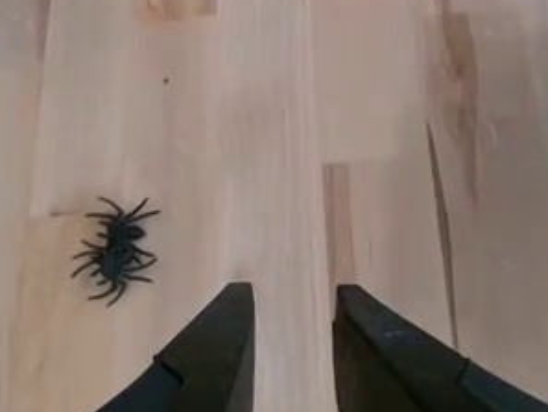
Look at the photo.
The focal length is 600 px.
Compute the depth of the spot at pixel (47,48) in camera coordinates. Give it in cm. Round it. 29 cm or so.
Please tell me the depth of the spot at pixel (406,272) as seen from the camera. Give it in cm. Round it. About 23 cm.
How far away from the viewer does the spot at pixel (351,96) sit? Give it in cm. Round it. It's 26 cm away.
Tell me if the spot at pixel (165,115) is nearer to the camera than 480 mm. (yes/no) Yes.
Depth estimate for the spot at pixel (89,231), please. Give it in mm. About 255 mm from the camera.
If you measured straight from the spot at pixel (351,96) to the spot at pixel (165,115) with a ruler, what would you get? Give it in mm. I get 82 mm.
